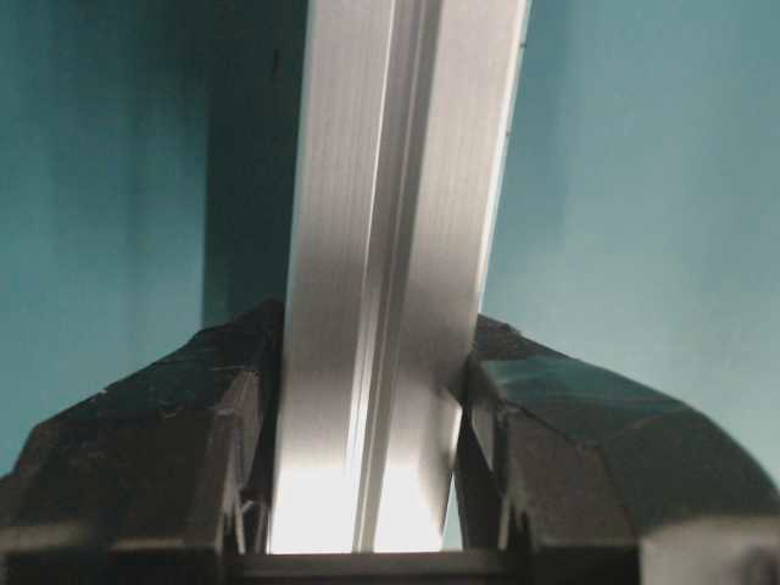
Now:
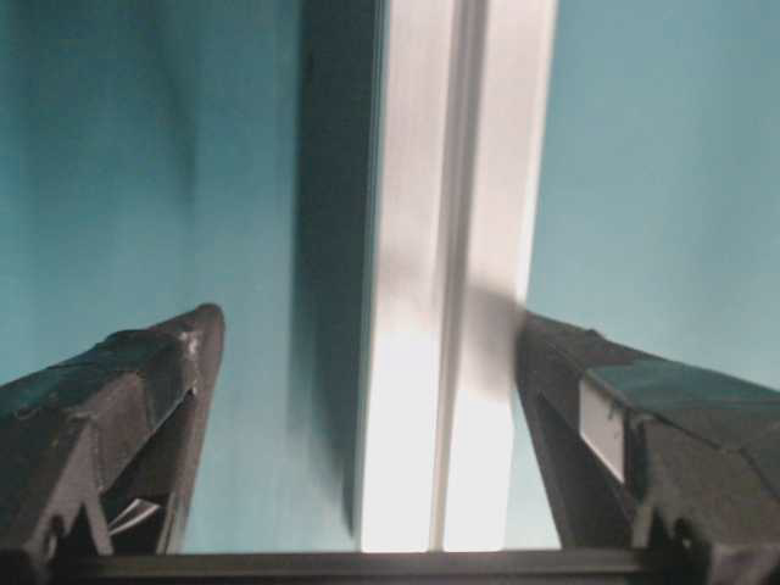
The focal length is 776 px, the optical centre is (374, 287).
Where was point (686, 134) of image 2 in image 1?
[717, 93]
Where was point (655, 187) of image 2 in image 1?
[672, 156]
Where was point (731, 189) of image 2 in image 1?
[764, 162]
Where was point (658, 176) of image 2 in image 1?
[678, 143]
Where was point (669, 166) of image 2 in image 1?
[692, 131]
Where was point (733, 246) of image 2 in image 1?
[757, 229]
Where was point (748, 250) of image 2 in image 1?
[776, 234]
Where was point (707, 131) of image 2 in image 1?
[742, 90]
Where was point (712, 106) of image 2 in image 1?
[752, 60]
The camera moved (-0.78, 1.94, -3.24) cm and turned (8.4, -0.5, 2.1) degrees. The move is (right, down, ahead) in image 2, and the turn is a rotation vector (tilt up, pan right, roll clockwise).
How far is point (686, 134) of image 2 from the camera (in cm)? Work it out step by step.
Match in image 1: (717, 93)
Lens distortion: small
With the camera's turn undone = (717, 93) rotated by (-8.4, 0.5, -2.1) degrees = (711, 198)
Disparity in y = 198 - 134 = 64 px
Pixels from centre = 198 - 287 = -89 px
Depth = (focal length · move down - pixels from centre · move ahead) / disparity = (776 · 1.94 - (-89) · (-3.24)) / 64 = (1505.44 - 288.36) / 64 = 1217.08 / 64 = 19.0 cm
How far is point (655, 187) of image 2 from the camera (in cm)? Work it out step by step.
Match in image 1: (672, 156)
Lens distortion: small
With the camera's turn undone = (672, 156) rotated by (-8.4, 0.5, -2.1) degrees = (672, 260)
Disparity in y = 260 - 187 = 73 px
Pixels from centre = 260 - 287 = -27 px
Depth = (focal length · move down - pixels from centre · move ahead) / disparity = (776 · 1.94 - (-27) · (-3.24)) / 73 = (1505.44 - 87.48) / 73 = 1417.96 / 73 = 19.4 cm
